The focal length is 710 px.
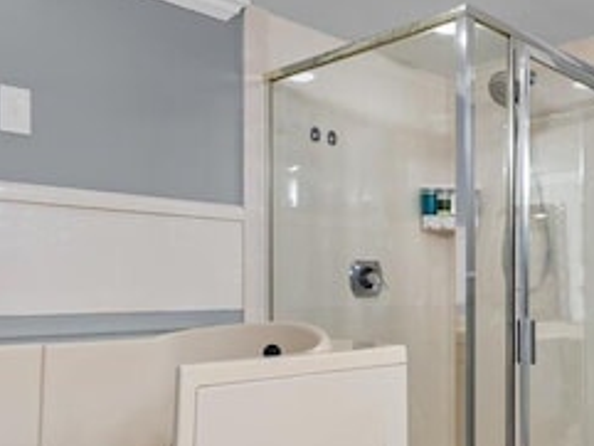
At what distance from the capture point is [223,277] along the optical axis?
2325 mm

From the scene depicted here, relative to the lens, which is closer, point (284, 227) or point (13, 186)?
point (13, 186)

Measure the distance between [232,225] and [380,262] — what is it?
505 mm

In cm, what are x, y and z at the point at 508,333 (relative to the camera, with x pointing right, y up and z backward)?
(64, -34, -205)

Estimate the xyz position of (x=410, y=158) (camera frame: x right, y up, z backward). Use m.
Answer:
(0.38, 0.21, -2.33)

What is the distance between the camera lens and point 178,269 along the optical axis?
2227 millimetres

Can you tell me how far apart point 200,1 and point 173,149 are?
1.61ft

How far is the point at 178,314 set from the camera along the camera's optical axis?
7.29ft

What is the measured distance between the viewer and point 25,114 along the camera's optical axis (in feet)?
6.60

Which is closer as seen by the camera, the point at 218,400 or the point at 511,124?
the point at 218,400

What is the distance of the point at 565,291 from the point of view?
2.28m

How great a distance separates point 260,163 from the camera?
248 cm

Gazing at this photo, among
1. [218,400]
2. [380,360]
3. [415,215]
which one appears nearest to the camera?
[218,400]

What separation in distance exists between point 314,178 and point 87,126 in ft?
2.48

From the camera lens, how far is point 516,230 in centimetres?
209

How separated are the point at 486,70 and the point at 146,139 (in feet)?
3.39

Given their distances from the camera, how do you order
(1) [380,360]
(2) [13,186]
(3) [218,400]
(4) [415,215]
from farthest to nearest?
(4) [415,215]
(2) [13,186]
(1) [380,360]
(3) [218,400]

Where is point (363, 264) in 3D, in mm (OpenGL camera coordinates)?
(232, -146, -2372)

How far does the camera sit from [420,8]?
8.14ft

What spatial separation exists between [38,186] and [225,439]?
1.02m

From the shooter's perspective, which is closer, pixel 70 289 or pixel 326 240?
pixel 70 289

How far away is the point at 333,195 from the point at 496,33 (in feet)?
2.48

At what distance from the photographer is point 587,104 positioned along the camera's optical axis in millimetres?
2452
